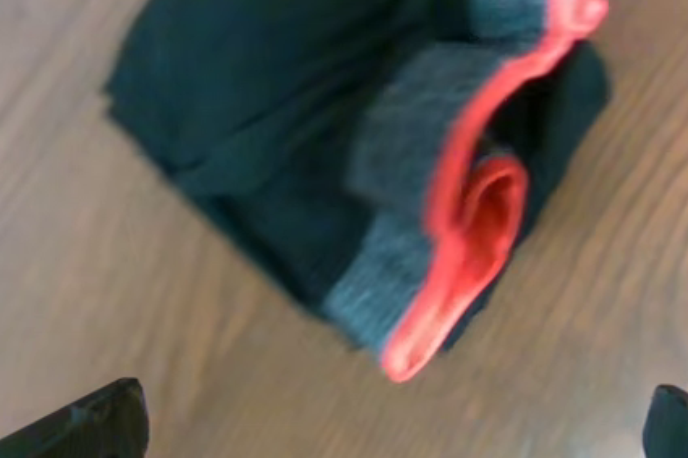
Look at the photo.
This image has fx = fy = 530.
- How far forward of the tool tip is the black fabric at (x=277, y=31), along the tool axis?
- 19.0 centimetres
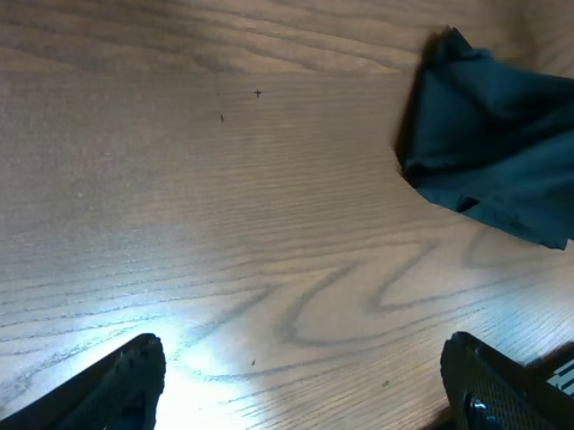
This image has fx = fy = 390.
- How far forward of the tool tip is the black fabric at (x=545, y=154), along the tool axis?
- 29.7 centimetres
